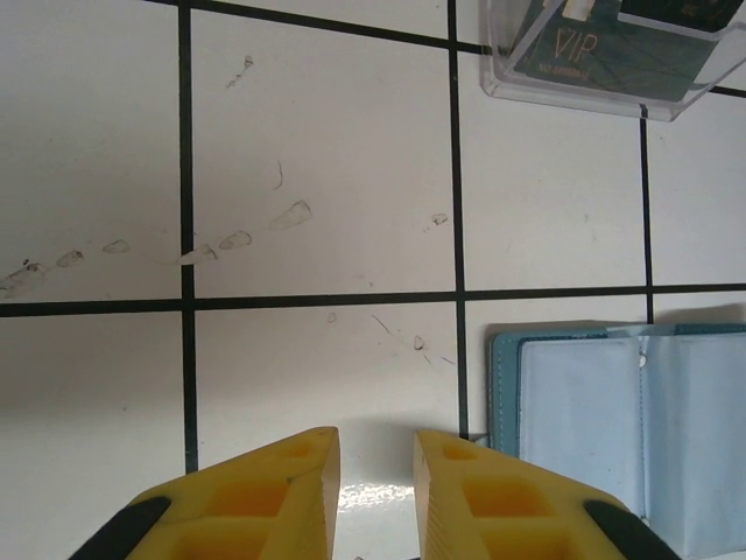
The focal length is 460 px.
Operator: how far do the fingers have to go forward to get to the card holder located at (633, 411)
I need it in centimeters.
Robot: 8.6 centimeters.
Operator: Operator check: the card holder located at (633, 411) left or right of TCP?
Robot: My answer: right.
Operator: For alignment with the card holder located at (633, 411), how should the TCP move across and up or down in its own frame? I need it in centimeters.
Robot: It's 11.3 centimeters to the right and 6.7 centimeters down.
